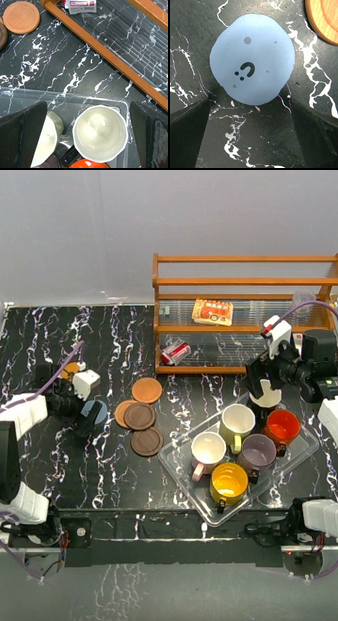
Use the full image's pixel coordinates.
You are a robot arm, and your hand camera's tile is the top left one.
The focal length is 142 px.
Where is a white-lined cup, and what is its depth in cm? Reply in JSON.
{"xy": [100, 130], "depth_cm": 23.1}
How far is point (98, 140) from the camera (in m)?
0.231
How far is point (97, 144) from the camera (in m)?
0.228
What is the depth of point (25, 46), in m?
0.346
